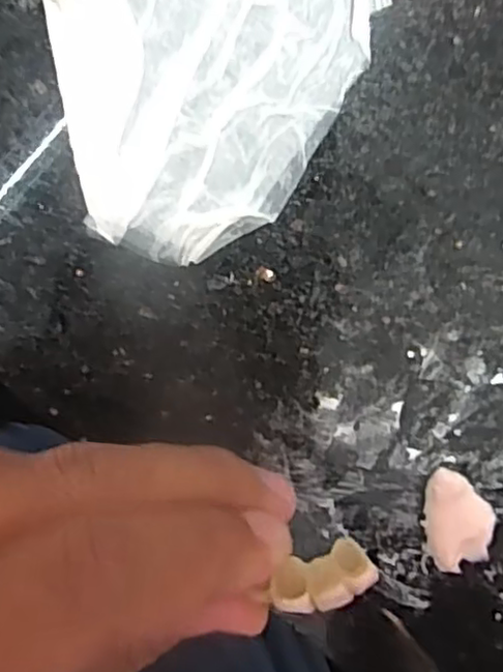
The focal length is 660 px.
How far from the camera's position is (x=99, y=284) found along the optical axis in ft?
0.498

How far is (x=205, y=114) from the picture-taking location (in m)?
0.144

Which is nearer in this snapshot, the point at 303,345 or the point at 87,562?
the point at 87,562

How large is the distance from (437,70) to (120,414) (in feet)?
0.357

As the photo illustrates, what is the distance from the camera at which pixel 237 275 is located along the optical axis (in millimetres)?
156

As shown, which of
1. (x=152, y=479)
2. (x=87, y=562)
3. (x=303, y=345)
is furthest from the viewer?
(x=303, y=345)

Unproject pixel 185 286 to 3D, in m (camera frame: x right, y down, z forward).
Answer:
(-0.016, -0.012, 0.155)

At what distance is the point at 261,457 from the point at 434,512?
0.043 m

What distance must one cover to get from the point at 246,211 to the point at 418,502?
0.263 feet

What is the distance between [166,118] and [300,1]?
41mm

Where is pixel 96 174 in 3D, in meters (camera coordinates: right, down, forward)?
(-0.035, -0.037, 0.144)

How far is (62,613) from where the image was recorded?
109mm

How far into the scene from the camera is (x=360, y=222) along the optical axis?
155 mm

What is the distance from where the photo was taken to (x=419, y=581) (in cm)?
18.0

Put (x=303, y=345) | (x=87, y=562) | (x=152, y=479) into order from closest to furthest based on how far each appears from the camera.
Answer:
(x=87, y=562) < (x=152, y=479) < (x=303, y=345)

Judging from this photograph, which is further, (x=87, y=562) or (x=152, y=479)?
(x=152, y=479)

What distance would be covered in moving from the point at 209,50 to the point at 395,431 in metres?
0.100

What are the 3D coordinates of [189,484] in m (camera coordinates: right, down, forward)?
(-0.013, 0.027, 0.139)

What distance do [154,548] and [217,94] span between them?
0.300 feet

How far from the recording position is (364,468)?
0.563 ft

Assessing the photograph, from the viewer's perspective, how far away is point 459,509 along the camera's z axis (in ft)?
0.578

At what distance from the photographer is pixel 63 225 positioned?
14.7 cm

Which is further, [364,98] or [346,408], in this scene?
[346,408]
